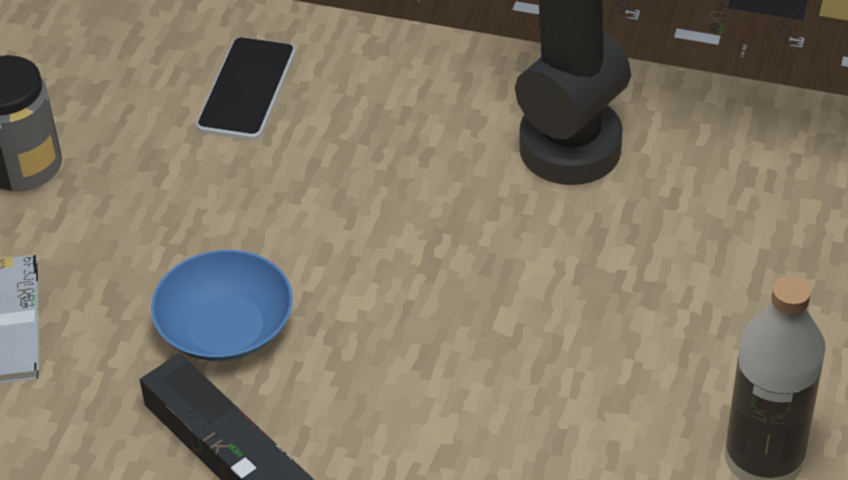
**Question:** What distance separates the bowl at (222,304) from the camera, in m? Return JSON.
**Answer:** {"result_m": 1.88}

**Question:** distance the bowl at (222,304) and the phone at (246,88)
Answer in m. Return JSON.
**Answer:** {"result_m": 0.29}

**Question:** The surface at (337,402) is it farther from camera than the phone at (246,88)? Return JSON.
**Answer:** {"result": false}

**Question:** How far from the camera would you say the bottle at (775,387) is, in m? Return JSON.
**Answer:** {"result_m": 1.63}

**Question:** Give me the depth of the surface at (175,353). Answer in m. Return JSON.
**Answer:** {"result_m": 1.85}

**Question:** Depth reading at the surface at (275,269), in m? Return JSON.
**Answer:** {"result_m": 1.87}

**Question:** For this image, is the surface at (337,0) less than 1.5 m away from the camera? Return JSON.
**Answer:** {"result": false}

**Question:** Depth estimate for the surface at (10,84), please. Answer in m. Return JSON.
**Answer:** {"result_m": 1.92}

